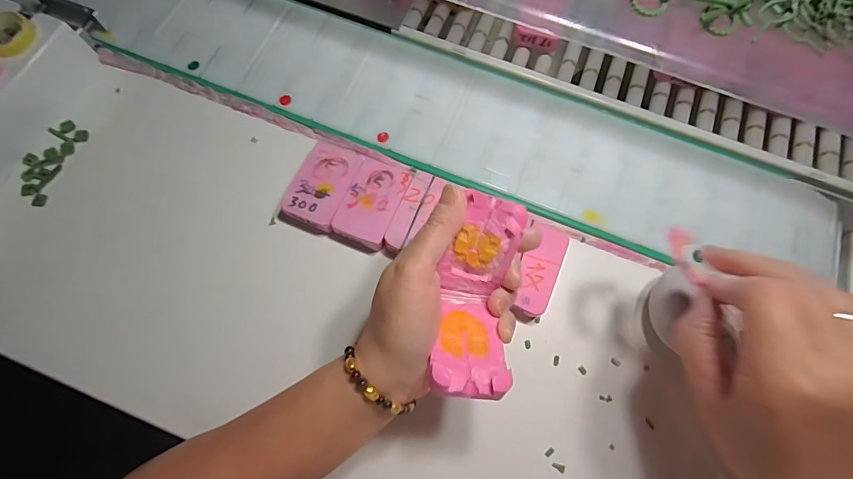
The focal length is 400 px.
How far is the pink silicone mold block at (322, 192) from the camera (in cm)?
33.1
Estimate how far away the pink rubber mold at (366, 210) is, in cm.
32.8
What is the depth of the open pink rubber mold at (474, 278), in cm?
24.6
